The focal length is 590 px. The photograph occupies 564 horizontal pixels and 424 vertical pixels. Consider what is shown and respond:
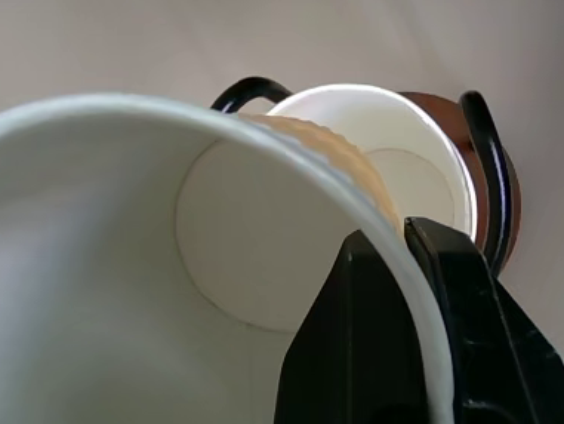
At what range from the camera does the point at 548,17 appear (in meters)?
0.252

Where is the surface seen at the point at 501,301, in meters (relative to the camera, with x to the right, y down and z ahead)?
(0.025, 0.010, 0.065)

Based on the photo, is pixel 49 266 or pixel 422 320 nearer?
pixel 422 320

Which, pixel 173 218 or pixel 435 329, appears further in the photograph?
pixel 173 218

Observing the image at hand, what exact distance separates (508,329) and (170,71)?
27.7 cm

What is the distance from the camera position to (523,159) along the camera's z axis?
0.255 meters

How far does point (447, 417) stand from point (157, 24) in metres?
0.295

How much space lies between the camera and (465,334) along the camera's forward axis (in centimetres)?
6.1

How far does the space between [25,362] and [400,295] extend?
0.198ft

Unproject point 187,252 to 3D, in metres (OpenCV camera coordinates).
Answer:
(-0.021, 0.009, 0.133)

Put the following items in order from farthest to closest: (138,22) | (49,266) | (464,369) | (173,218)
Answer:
1. (138,22)
2. (173,218)
3. (49,266)
4. (464,369)

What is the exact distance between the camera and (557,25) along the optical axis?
251 millimetres

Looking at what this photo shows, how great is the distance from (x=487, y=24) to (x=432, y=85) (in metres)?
0.037

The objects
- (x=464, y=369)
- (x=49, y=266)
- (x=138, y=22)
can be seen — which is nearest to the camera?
(x=464, y=369)

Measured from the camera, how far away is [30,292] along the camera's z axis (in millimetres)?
94

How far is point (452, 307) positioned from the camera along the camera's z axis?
6.3 cm

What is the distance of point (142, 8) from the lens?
0.317m

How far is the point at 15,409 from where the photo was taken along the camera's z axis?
0.090 meters

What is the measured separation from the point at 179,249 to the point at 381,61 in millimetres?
179

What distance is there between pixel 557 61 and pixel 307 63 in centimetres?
11.7

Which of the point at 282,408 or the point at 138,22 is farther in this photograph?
the point at 138,22

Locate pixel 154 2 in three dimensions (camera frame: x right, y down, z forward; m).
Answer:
(-0.067, -0.112, 0.314)

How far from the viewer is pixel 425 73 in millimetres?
269
